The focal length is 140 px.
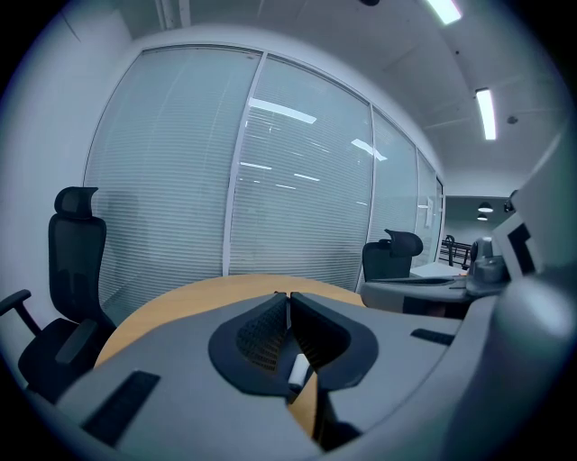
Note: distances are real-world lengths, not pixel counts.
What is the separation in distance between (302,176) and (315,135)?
326mm

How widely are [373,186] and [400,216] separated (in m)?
0.644

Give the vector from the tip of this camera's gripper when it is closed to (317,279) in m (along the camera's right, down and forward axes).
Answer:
(0.206, 0.325, 0.849)

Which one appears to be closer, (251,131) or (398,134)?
(251,131)

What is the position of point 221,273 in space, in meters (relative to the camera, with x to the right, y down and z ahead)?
(-0.386, 0.256, 0.711)

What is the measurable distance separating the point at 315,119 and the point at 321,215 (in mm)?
706

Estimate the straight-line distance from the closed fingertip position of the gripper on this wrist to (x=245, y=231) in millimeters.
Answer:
676

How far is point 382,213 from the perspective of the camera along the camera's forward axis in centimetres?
117.2

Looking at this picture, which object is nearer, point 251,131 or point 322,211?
point 251,131

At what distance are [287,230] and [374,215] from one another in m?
0.860

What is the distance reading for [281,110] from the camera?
71.9cm

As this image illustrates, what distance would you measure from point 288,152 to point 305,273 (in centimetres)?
80.0

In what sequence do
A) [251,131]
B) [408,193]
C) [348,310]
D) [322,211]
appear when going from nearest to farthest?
[348,310], [251,131], [322,211], [408,193]

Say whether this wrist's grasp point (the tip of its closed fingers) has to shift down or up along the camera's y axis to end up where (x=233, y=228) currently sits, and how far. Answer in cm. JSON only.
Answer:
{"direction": "up", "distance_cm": 5.6}

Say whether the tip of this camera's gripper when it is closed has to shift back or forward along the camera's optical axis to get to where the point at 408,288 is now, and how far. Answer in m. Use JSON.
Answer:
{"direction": "back", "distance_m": 0.036}

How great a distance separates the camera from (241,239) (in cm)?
73.2

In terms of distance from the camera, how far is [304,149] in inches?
31.79

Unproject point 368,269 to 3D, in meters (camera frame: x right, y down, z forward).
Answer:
(0.447, 0.232, 0.685)

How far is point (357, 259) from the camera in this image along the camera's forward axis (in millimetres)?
1097

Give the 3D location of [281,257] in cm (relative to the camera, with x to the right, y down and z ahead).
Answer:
(-4.4, 17.7, 83.3)

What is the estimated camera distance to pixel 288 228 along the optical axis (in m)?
0.830

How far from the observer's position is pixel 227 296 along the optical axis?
49.4 centimetres

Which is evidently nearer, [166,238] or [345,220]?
[166,238]

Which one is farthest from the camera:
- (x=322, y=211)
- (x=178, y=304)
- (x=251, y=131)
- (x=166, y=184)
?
(x=322, y=211)

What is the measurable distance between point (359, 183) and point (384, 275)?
72.5 centimetres

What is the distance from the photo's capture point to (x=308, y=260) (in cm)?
91.0

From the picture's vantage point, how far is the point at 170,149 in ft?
1.768
